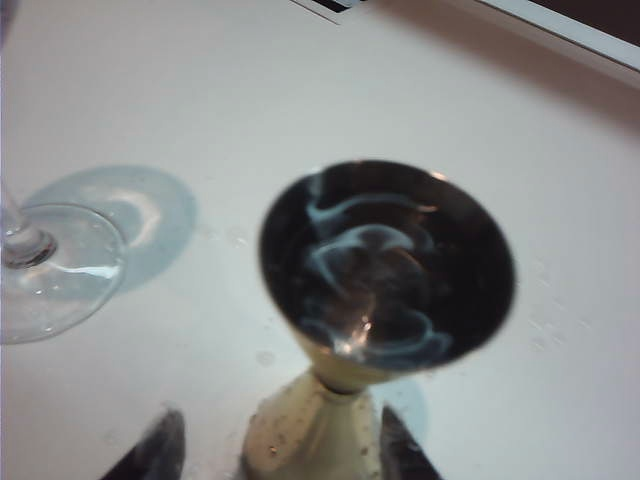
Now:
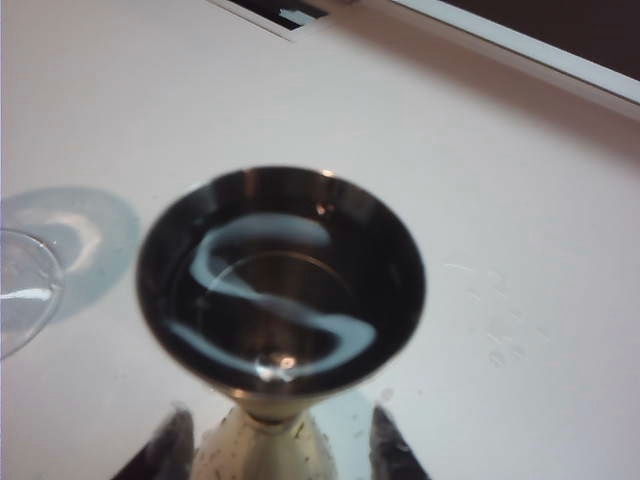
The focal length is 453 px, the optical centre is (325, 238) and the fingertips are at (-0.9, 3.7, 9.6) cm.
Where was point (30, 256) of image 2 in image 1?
[95, 231]
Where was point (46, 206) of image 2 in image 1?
[108, 183]
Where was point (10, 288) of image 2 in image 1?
[77, 262]
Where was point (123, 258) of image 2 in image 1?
[182, 236]
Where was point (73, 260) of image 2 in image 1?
[135, 236]
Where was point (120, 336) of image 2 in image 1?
[181, 309]
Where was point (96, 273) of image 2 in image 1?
[156, 249]
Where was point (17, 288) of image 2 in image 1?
[83, 263]
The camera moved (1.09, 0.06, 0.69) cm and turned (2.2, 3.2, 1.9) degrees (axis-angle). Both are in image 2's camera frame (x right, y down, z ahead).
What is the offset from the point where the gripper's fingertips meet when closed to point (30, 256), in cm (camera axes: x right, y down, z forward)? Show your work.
Same point in image 1: (95, 231)
Lens distortion: small
Corrected for the turn = (95, 231) rotated by (-2.2, -3.2, -1.9) degrees = (62, 257)
Shift in x = 62 - 30 = 32 px
Pixels from centre = 62 - 325 = -263 px
Depth = (focal length * move right - pixels from centre * move ahead) / shift = (453 * 1.09 - (-263) * 0.69) / 32 = (493.77 - (-181.47)) / 32 = 675.24 / 32 = 21.1 cm
Right of the camera = (x - centre x) * depth / focal length = (30 - 325) * 21.1 / 453 = -13.7 cm
Down from the camera = (y - centre y) * depth / focal length = (256 - 238) * 21.1 / 453 = 0.8 cm
Offset = (right, down, depth) - fingertips = (-13.7, 0.8, 21.1) - (-0.9, 3.7, 9.6) = (-12.8, -2.9, 11.5) cm
Is that point where the fingertips would close? no
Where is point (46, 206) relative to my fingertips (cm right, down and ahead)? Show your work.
Same point in image 1: (108, 183)
Lens distortion: small
Corrected for the turn = (108, 183) rotated by (-2.2, -3.2, -1.9) degrees = (75, 207)
Shift in x = 75 - 46 = 29 px
Pixels from centre = 75 - 325 = -250 px
Depth = (focal length * move right - pixels from centre * move ahead) / shift = (453 * 1.09 - (-250) * 0.69) / 29 = (493.77 - (-172.5)) / 29 = 666.27 / 29 = 23.0 cm
Right of the camera ≈ -14.0 cm
Down from the camera ≈ -1.6 cm
Offset = (right, down, depth) - fingertips = (-14.0, -1.6, 23.0) - (-0.9, 3.7, 9.6) = (-13.1, -5.3, 13.4) cm
Is that point where the fingertips would close? no
